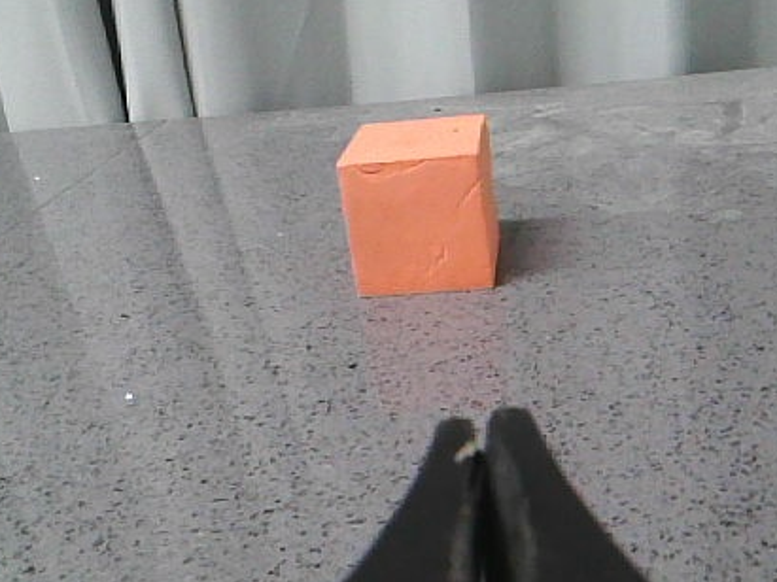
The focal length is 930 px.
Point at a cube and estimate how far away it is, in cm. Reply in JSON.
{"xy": [416, 188], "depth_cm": 38.4}
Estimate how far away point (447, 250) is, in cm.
39.4
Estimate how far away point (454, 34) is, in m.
0.718
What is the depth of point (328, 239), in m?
0.475
